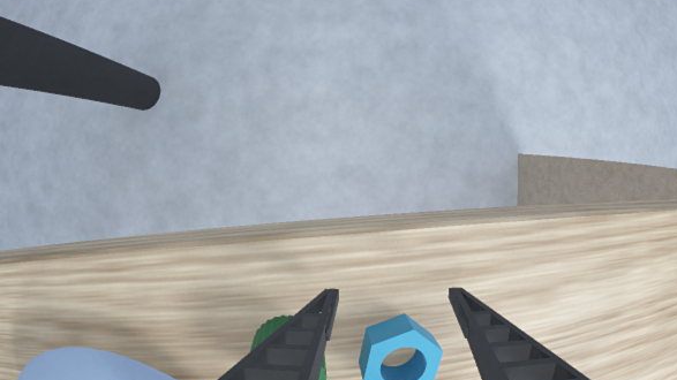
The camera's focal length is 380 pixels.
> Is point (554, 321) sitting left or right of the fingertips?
right
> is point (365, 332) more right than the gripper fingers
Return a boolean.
false
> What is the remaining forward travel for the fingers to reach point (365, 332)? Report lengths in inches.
about 0.5 in
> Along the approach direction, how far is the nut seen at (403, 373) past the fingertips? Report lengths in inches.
about 0.3 in
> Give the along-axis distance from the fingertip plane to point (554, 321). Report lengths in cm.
about 3.1 cm
